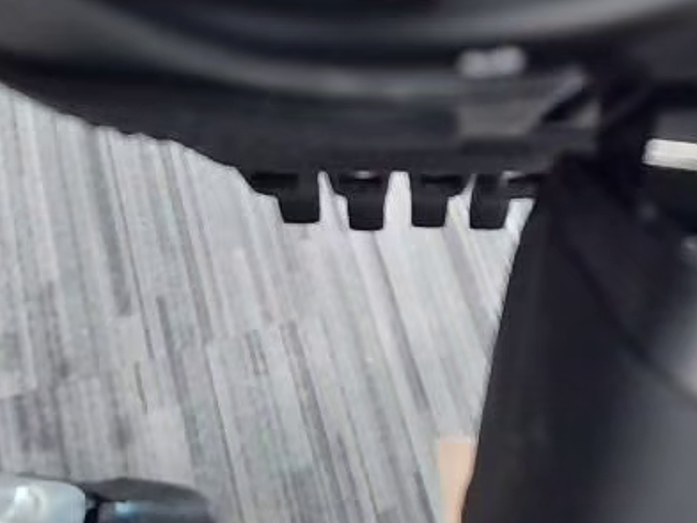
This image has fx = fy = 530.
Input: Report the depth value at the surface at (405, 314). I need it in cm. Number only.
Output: 62.9
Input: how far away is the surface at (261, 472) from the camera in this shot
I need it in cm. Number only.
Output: 53.7
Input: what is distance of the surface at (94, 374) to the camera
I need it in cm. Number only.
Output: 51.9
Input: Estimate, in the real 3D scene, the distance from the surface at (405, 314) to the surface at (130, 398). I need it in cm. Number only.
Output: 29.8
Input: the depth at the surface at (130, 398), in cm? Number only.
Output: 52.2
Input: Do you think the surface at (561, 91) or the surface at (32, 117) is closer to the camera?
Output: surface at (561, 91)
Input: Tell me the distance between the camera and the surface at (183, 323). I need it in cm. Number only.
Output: 55.3
